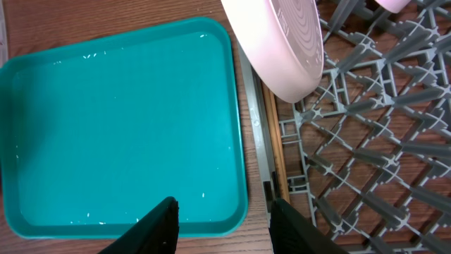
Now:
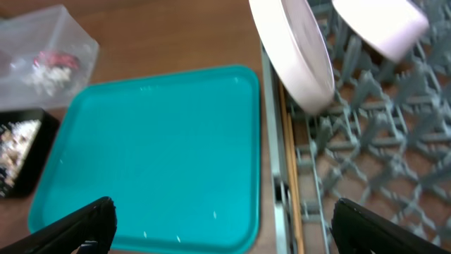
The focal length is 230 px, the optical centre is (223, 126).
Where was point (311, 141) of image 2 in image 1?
[295, 113]
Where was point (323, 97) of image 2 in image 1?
[311, 85]
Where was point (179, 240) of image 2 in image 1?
hidden
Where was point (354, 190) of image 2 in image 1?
[338, 156]
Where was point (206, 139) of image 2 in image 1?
[179, 115]
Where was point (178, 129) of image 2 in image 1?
[144, 105]
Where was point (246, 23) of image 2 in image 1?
out of view
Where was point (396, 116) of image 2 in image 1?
[387, 78]
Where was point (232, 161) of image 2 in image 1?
[212, 138]
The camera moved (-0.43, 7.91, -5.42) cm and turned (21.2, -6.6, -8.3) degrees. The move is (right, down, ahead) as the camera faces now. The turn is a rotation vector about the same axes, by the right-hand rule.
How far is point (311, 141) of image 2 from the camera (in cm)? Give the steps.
Same point in image 1: (295, 113)
Lens distortion: small
Without the rotation = (295, 113) rotated by (-21.2, 6.6, 8.3) degrees = (326, 216)
Parallax in y = 216 - 141 = 75 px
Pixels from centre = 216 - 126 = 90 px
Depth = (focal length * move down - pixels from centre * move ahead) / parallax = (230 * 7.91 - 90 * (-5.42)) / 75 = (1819.3 - (-487.8)) / 75 = 2307.1 / 75 = 30.8 cm
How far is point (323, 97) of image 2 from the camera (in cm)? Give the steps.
Same point in image 1: (311, 85)
Lens distortion: small
Without the rotation = (311, 85) rotated by (-21.2, 6.6, 8.3) degrees = (344, 187)
Parallax in y = 187 - 97 = 90 px
Pixels from centre = 187 - 126 = 61 px
Depth = (focal length * move down - pixels from centre * move ahead) / parallax = (230 * 7.91 - 61 * (-5.42)) / 90 = (1819.3 - (-330.62)) / 90 = 2149.92 / 90 = 23.9 cm
